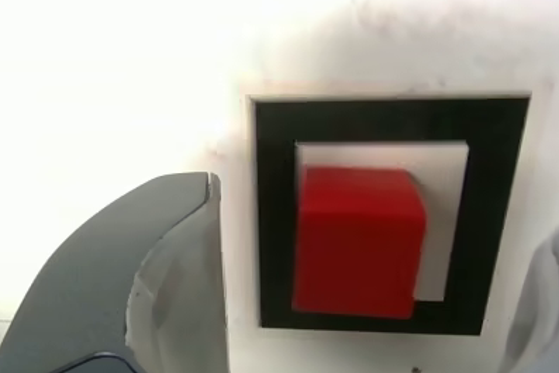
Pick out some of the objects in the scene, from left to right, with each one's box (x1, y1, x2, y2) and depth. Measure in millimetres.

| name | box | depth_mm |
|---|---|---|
| black square frame | [252, 96, 529, 335] | 197 |
| red block | [293, 167, 427, 320] | 183 |

